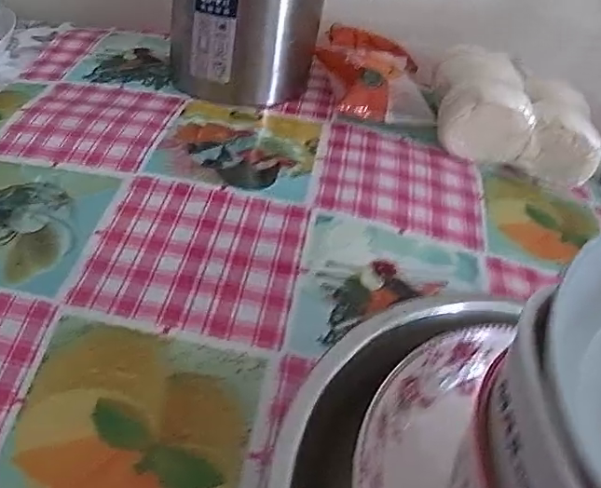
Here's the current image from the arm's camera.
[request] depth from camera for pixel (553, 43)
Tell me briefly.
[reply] Measured from the camera, pixel (553, 43) is 57.2 centimeters away.
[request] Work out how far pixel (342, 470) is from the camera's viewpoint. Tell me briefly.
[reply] From where the picture was taken, pixel (342, 470) is about 19.5 centimeters away.
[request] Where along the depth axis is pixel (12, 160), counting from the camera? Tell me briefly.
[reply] From where the picture was taken, pixel (12, 160) is about 39.1 centimeters away.
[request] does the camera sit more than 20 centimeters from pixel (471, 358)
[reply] Yes.
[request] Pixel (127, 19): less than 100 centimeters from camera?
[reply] Yes.
